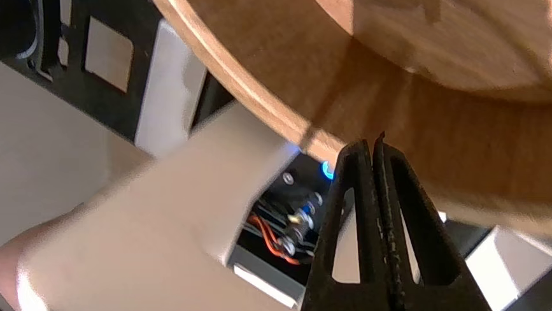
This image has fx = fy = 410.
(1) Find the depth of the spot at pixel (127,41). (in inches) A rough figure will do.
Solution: ~15 inches
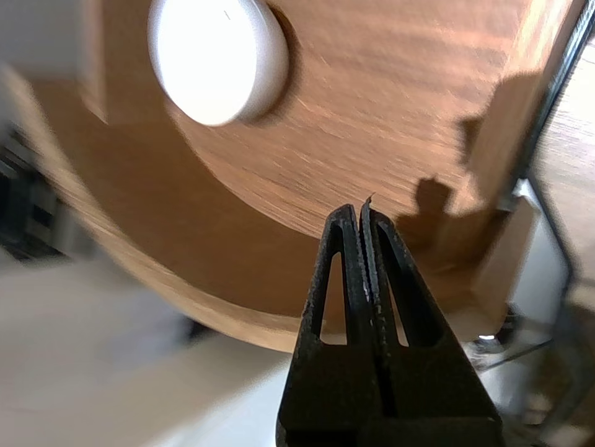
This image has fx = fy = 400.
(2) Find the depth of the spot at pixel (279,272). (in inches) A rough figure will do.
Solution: ~10 inches
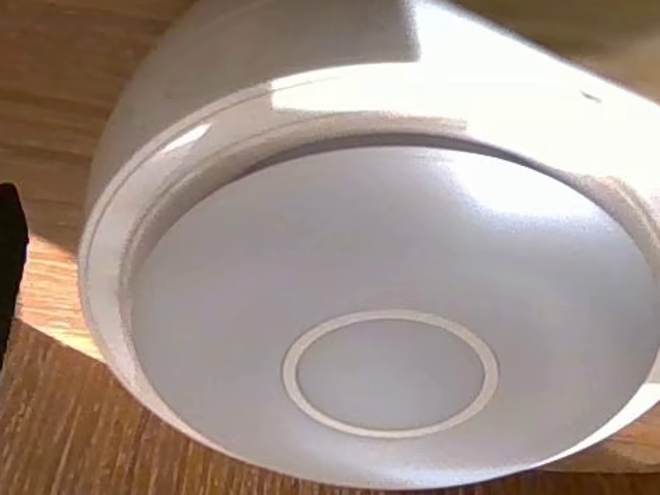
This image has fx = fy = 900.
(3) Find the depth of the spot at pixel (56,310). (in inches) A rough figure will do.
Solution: ~8 inches
